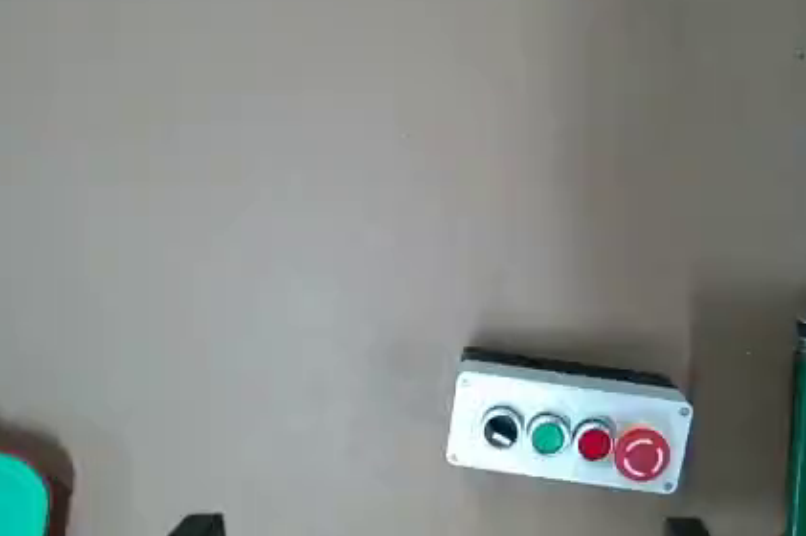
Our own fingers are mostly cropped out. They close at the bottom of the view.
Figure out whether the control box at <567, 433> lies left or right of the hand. Right
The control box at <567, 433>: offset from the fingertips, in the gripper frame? Right by 0.057 m, then down by 0.098 m, then forward by 0.360 m
